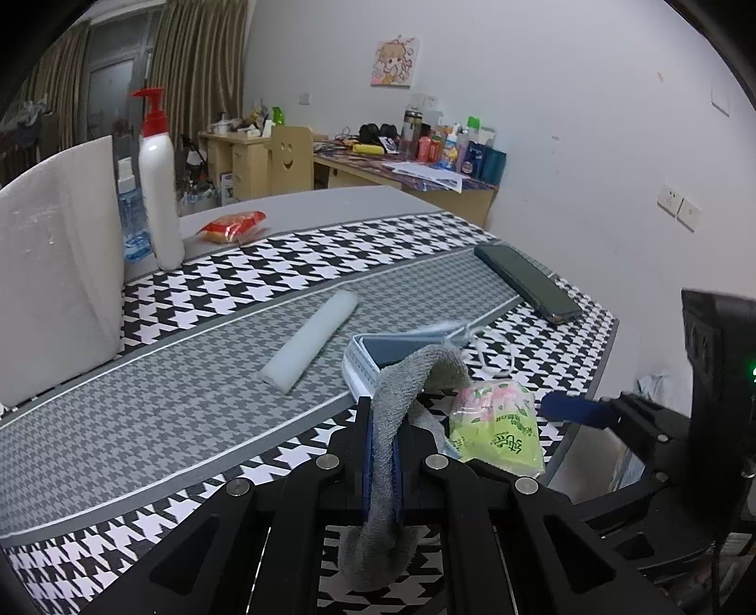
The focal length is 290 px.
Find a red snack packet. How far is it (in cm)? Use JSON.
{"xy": [232, 225], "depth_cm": 29.5}
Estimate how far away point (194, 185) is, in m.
1.88
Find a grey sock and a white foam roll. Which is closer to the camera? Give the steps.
Grey sock: at (402, 393), depth ~ 10.1 cm
White foam roll: at (310, 341), depth ~ 19.8 cm
Depths: 10.1 < 19.8
Closer: grey sock
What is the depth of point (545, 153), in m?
0.80
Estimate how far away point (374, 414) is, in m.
0.10
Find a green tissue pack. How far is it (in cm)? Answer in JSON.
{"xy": [496, 426], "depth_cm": 14.2}
